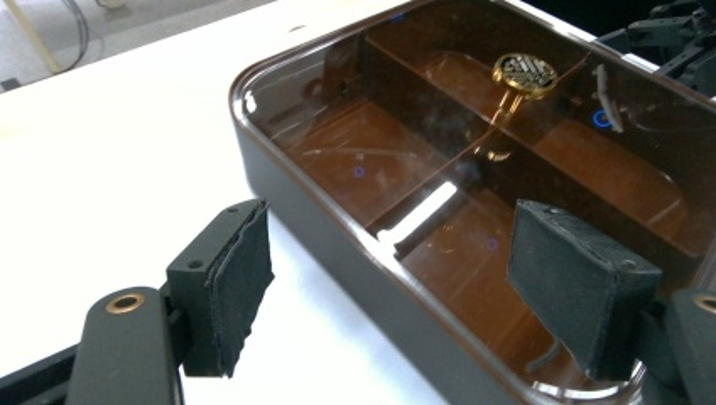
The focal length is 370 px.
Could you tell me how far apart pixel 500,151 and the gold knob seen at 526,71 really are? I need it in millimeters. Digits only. 54
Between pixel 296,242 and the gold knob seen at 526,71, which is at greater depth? pixel 296,242
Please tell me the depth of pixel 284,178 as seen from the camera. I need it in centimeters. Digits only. 18.6
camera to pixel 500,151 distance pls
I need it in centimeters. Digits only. 23.3
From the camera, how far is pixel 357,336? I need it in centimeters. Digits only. 20.0
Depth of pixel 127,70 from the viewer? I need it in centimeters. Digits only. 32.4
